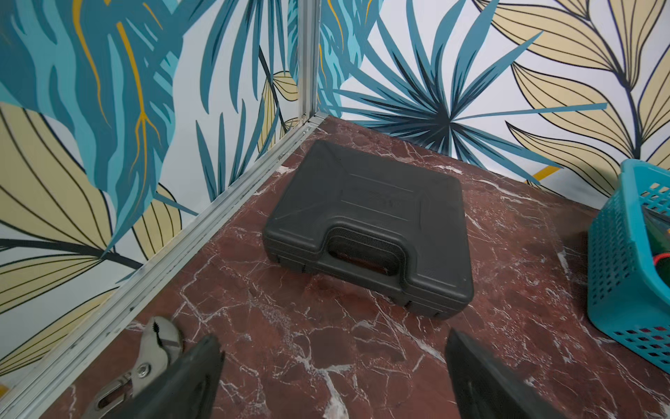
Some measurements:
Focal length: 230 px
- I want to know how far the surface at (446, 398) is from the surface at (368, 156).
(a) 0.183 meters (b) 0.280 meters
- (b) 0.280 meters
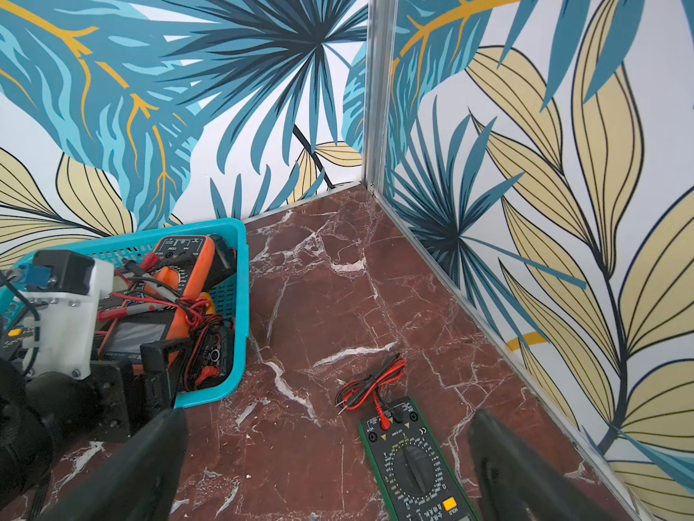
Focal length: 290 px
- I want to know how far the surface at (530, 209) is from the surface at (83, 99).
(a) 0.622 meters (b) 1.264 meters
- (a) 0.622 meters
